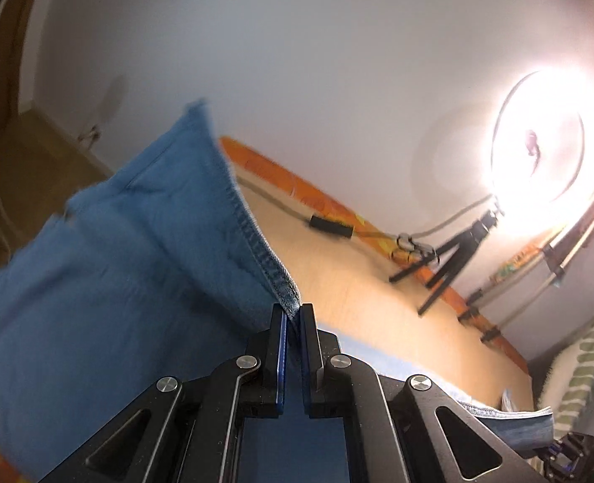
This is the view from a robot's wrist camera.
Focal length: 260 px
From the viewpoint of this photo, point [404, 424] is 2.3 in away.
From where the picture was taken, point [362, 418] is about 2.0 in away.
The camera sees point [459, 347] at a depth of 15.3 in.
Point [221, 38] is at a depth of 15.2 in.
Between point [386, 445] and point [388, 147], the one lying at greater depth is point [388, 147].
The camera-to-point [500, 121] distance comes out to 12.0 in.
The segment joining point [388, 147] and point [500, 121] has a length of 8.7 in.
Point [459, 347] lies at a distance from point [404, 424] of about 17.9 in.
